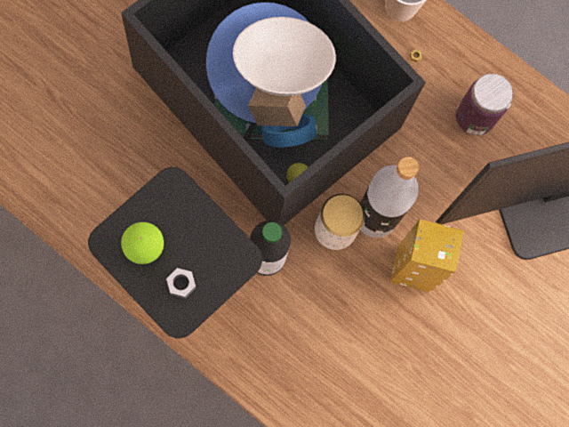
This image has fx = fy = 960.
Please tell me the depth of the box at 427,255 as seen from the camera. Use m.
1.50 metres.

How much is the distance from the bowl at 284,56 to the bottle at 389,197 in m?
0.31 metres.

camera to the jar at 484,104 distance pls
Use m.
1.64 metres.

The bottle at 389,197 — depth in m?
1.49 metres.

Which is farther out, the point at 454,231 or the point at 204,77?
The point at 204,77.

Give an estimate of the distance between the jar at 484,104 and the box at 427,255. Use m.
0.31 metres.

